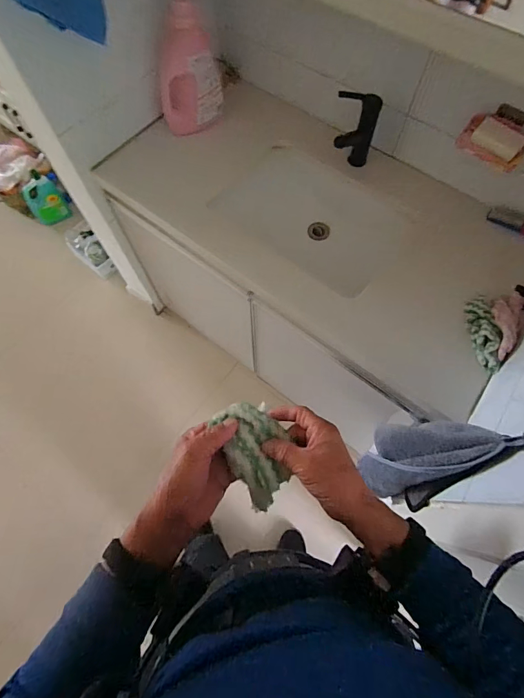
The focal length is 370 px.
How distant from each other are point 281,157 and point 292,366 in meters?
0.710

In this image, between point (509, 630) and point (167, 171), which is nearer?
point (509, 630)

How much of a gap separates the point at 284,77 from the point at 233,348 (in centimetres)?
100.2

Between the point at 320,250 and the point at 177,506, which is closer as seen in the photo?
the point at 177,506

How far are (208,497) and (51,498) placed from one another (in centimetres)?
184.2

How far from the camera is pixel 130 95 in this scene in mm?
832

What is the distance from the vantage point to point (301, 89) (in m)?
0.936

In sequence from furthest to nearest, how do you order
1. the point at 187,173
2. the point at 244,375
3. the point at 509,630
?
1. the point at 244,375
2. the point at 187,173
3. the point at 509,630

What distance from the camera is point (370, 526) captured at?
0.396 m

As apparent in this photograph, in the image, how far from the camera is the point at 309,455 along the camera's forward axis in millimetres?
415

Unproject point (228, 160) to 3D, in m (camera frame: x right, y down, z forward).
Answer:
(-0.094, -0.525, 0.989)

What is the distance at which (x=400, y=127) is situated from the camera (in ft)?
2.838

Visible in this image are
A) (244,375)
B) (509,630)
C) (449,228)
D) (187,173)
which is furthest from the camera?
(244,375)

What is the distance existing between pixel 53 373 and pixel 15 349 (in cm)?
24.6

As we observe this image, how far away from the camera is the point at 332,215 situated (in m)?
1.020

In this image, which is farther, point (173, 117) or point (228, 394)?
point (228, 394)

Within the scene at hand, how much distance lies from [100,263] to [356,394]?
1.226 meters

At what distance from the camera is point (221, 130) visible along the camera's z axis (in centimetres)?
95.9

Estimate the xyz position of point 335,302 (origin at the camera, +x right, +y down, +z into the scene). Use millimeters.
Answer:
(199, -128, 998)

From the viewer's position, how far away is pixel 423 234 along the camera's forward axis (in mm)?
906

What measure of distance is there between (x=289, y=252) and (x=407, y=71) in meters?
0.510

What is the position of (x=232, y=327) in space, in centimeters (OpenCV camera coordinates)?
(-12.3, -9.8, 157.8)

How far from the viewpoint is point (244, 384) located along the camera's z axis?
1.601 m
